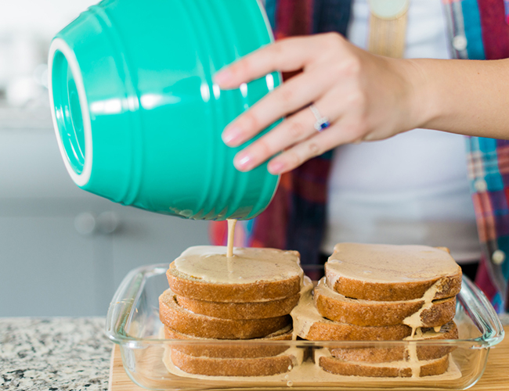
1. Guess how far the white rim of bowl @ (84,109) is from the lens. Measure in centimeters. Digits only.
56
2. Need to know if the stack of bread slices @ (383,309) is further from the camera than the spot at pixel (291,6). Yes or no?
No.
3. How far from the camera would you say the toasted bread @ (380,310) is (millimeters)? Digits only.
644
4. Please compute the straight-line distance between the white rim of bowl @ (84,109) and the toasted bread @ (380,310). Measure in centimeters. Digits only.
29
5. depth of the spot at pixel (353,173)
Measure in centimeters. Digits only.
93
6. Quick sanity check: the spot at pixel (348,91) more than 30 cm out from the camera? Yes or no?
Yes.
